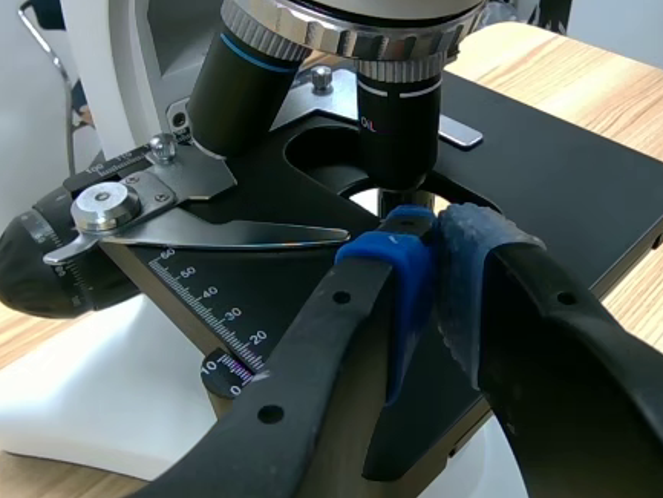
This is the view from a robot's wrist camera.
Question: Of the point at x=120, y=363 and the point at x=40, y=52, which one is farther from the camera?
Answer: point at x=40, y=52

Question: Quick one: the lens @ x=400, y=123 or the point at x=622, y=49, which is farther out from the camera?
Answer: point at x=622, y=49

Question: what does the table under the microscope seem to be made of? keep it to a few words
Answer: light wood or wood laminate

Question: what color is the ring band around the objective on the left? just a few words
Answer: light blue

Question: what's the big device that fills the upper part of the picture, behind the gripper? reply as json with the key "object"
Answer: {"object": "microscope"}

Question: What depth does the camera see the point at x=326, y=416 at in centimeters? Just the number.
Answer: 7.2

Question: Who's farther from the camera here, the point at x=227, y=357 or the point at x=57, y=66?
Answer: point at x=57, y=66

